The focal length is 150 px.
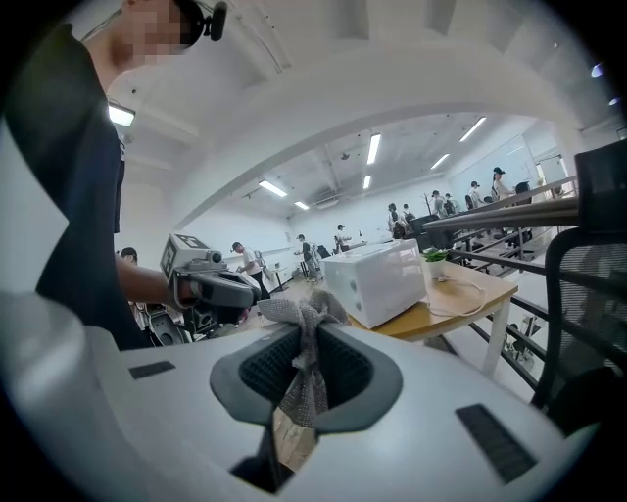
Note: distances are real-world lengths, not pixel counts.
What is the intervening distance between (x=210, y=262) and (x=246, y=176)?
1.851 m

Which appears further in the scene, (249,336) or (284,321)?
(284,321)

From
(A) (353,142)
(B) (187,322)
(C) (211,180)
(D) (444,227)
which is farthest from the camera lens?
(A) (353,142)

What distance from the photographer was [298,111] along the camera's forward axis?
1.316 meters

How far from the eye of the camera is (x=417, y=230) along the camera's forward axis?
1.376 m

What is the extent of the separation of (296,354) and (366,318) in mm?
436

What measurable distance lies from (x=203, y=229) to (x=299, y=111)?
10.215 ft

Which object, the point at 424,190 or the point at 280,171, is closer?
the point at 280,171

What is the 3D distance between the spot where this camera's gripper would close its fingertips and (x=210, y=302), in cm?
14.6

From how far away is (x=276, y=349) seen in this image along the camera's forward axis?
2.97 inches

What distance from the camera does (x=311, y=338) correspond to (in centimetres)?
9.8

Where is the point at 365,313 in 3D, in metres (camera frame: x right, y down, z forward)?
(0.176, 0.216, 0.454)

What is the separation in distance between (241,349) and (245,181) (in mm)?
2128

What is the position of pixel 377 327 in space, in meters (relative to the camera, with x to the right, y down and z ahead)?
(0.228, 0.282, 0.463)

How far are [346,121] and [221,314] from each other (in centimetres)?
179.4

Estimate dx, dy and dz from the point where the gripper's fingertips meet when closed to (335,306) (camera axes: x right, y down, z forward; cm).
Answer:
(2.4, -0.9, 0.2)

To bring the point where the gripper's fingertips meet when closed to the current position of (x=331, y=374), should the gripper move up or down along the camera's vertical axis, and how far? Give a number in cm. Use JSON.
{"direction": "down", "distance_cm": 3.5}

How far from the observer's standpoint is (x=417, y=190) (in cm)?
495.3

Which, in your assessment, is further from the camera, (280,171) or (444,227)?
(280,171)

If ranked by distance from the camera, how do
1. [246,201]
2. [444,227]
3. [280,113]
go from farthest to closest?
[246,201] > [280,113] > [444,227]

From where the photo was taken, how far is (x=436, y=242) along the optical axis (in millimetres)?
1116

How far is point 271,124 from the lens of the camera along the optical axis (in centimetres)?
142.2

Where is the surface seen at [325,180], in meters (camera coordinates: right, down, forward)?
(0.454, -2.438, 5.038)

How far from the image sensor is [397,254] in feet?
1.617

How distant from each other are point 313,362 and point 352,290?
444mm

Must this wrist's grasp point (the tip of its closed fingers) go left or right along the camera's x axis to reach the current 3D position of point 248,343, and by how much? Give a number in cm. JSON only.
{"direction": "left", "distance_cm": 2.8}

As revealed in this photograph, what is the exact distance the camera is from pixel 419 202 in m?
4.962
